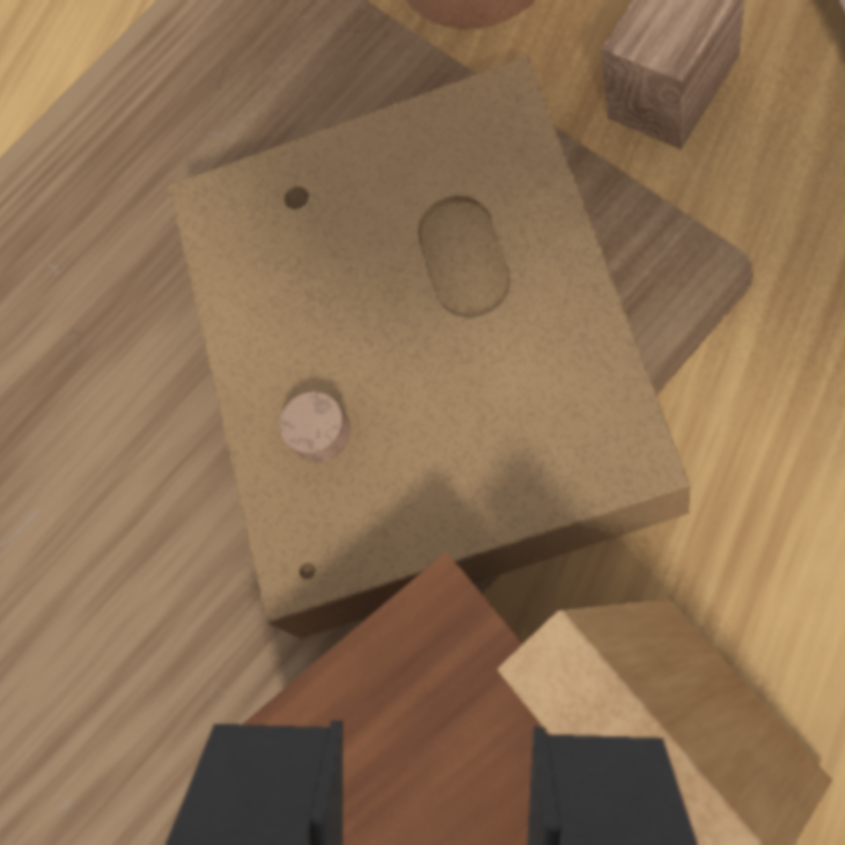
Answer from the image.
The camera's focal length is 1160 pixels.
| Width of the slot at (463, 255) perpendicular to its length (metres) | 0.022 m |
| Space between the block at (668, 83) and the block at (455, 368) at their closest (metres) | 0.020 m |
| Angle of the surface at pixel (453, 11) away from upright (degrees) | 6 deg |
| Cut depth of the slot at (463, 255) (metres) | 0.004 m |
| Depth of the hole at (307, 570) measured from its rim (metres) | 0.003 m |
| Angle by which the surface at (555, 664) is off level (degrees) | 17 deg |
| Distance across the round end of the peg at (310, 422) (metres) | 0.017 m |
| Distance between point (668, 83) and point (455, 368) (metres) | 0.105 m |
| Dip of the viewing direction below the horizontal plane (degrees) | 68 deg |
